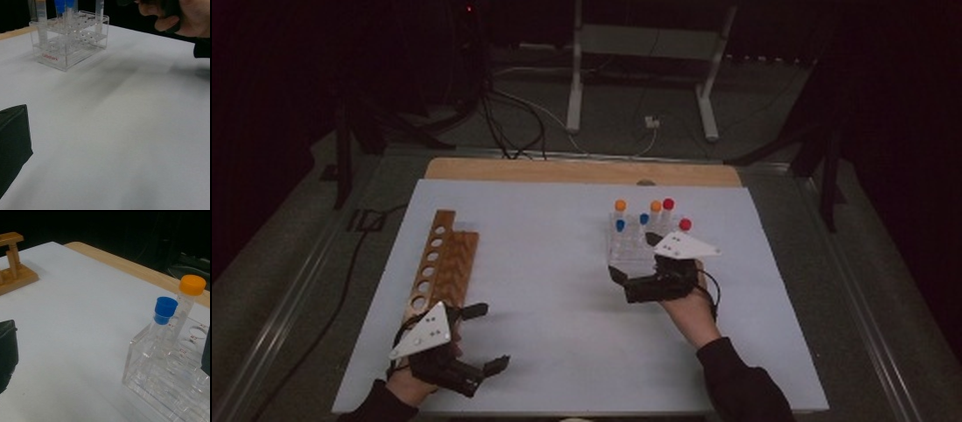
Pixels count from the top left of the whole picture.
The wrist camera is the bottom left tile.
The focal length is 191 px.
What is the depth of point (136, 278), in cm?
41.8
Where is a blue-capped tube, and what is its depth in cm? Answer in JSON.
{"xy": [166, 311], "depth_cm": 15.0}
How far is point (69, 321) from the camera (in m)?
0.306
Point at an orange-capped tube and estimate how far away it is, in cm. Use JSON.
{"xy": [192, 285], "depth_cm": 16.7}
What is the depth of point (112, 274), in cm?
42.8
